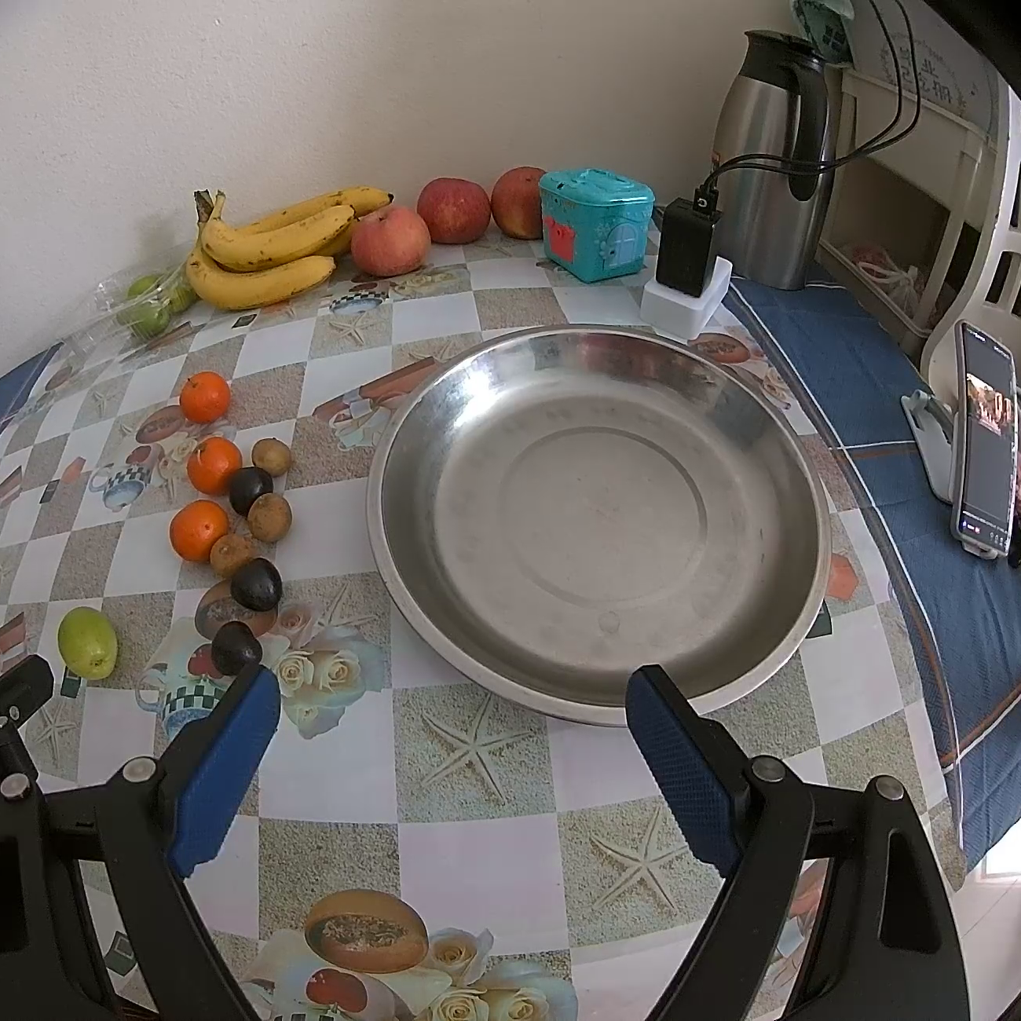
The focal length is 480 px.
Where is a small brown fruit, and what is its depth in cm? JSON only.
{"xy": [270, 512], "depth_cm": 24.0}
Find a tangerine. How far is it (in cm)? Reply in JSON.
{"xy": [200, 522], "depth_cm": 23.6}
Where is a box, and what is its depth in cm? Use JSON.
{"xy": [598, 214], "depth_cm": 29.2}
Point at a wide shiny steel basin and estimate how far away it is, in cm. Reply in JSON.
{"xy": [589, 505], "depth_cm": 24.2}
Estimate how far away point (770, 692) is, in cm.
17.8
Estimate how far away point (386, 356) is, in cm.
32.4
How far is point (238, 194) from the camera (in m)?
0.402
